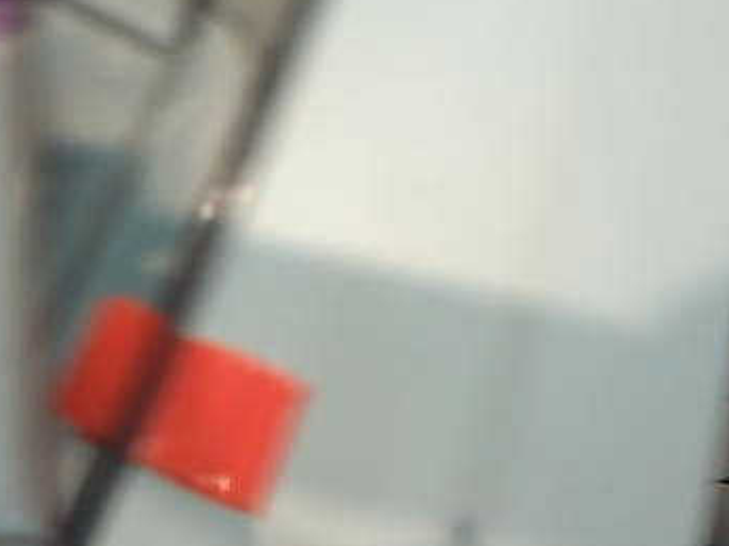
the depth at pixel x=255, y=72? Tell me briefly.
Measured from the camera, pixel x=255, y=72 is 0.250 m away.

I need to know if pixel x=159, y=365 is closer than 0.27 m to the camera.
yep

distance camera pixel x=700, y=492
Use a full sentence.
From the look of it, pixel x=700, y=492 is 0.251 m from the camera.

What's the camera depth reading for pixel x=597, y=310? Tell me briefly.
Pixel x=597, y=310 is at a depth of 0.258 m.

